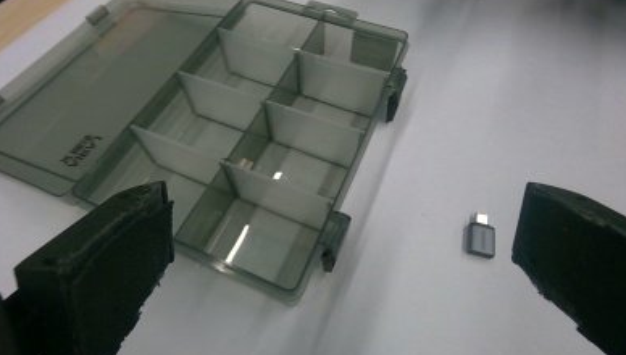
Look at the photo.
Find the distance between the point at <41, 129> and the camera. 250 mm
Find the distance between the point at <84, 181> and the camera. 187 mm
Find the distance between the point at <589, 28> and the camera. 312 mm
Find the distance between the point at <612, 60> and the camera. 292 mm
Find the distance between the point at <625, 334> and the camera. 65 mm
